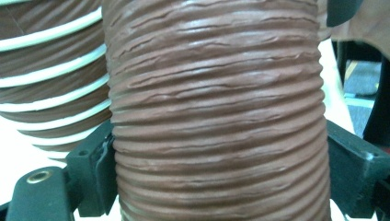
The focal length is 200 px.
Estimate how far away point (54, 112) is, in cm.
10.4
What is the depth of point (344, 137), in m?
0.067
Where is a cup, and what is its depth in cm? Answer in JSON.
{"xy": [216, 114], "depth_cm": 5.2}
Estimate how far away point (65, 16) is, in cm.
8.6
